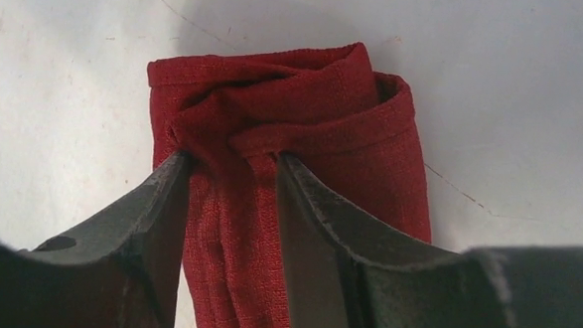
- jaw tip to the napkin at pixel column 308, row 102 distance (centimeters): 3.7
